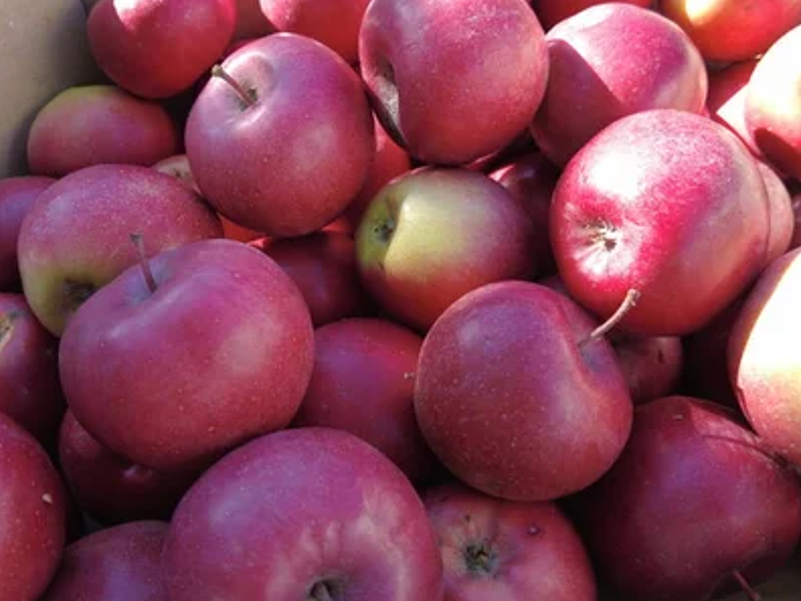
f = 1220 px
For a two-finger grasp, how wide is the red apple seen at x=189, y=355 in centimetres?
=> 7.6cm.
